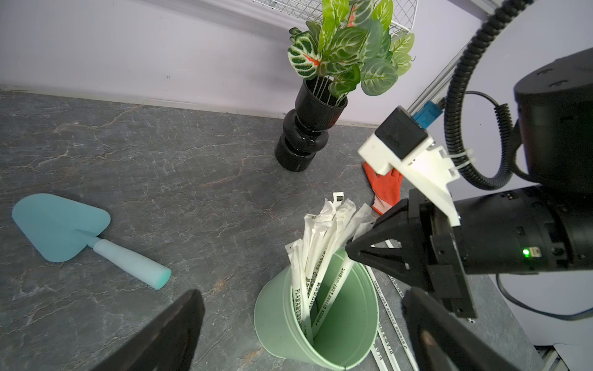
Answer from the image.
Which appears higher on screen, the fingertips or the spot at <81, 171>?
the spot at <81, 171>
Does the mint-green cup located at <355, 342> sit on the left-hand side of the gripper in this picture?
no
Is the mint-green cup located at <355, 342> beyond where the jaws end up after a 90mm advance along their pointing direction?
no
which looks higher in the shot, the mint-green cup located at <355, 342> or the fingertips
the fingertips
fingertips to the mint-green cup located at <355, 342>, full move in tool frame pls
61mm right; 158mm down; 66mm forward
